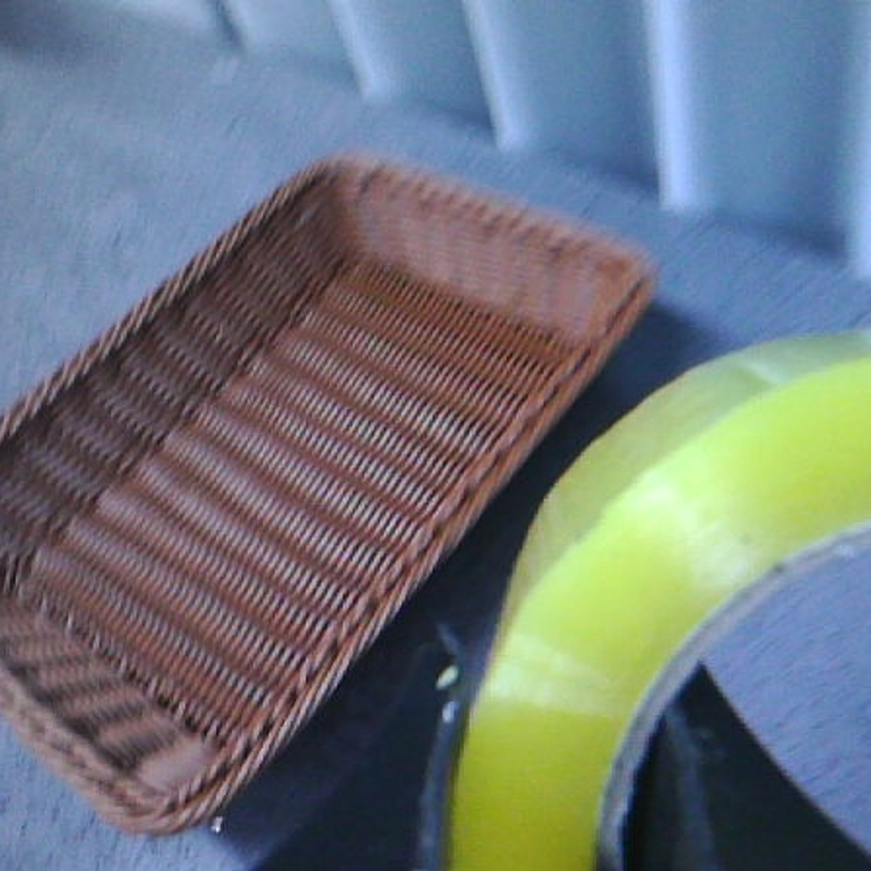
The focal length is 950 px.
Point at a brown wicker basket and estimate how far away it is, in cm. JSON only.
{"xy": [281, 490], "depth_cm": 49.9}
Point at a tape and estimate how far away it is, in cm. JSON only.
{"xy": [766, 470], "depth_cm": 7.7}
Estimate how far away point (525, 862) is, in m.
0.082
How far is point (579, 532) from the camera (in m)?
0.083
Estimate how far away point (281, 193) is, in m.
0.572
